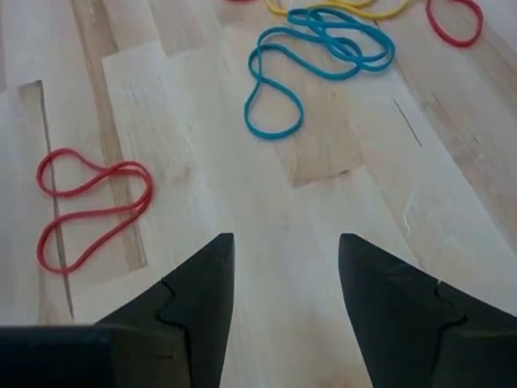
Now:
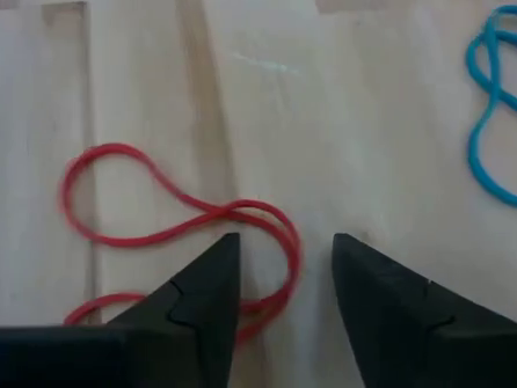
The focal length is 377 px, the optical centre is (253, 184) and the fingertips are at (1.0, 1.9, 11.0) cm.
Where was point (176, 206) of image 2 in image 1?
[92, 172]
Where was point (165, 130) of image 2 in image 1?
[85, 137]
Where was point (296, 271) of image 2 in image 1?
[151, 190]
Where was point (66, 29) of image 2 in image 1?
[32, 98]
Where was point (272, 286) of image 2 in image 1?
[140, 198]
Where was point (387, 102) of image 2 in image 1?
[202, 97]
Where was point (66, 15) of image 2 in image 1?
[31, 91]
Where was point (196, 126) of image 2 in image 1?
[101, 132]
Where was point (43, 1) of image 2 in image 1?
[18, 83]
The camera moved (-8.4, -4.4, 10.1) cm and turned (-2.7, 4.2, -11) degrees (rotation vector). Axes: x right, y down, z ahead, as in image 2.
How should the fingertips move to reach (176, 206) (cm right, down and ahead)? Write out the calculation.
Match in image 1: (92, 172)
Lens distortion: small
With the camera's turn undone = (92, 172) rotated by (2.7, -4.2, 11) degrees = (65, 119)
Disparity in x = 65 − 176 = -111 px
Pixels from centre = 65 − 253 = -188 px
Depth = (focal length × move right − pixels from centre × move ahead) / disparity = (377 × (-8.4) − (-188) × 10.1) / (-111) = (-3166.8 − (-1898.8)) / (-111) = -1268 / (-111) = 11.4 cm
Right of the camera = (x − centre x) × depth / focal length = (176 − 253) × 11.4 / 377 = -2.3 cm
Down from the camera = (y − centre y) × depth / focal length = (206 − 184) × 11.4 / 377 = 0.7 cm
From the fingertips = (right, down, depth) − fingertips = (-2.3, 0.7, 11.4) − (1.0, 1.9, 11.0) = (-3.3, -1.2, 0.4) cm
Between the fingers? maybe
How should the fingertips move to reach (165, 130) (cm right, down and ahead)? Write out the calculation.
Match in image 1: (85, 137)
Lens distortion: small
With the camera's turn undone = (85, 137) rotated by (2.7, -4.2, 11) degrees = (64, 81)
Disparity in x = 64 − 165 = -101 px
Pixels from centre = 64 − 253 = -189 px
Depth = (focal length × move right − pixels from centre × move ahead) / disparity = (377 × (-8.4) − (-189) × 10.1) / (-101) = (-3166.8 − (-1908.9)) / (-101) = -1257.9 / (-101) = 12.5 cm
Right of the camera = (x − centre x) × depth / focal length = (165 − 253) × 12.5 / 377 = -2.9 cm
Down from the camera = (y − centre y) × depth / focal length = (130 − 184) × 12.5 / 377 = -1.8 cm
From the fingertips = (right, down, depth) − fingertips = (-2.9, -1.8, 12.5) − (1.0, 1.9, 11.0) = (-3.9, -3.7, 1.5) cm
Between the fingers? no
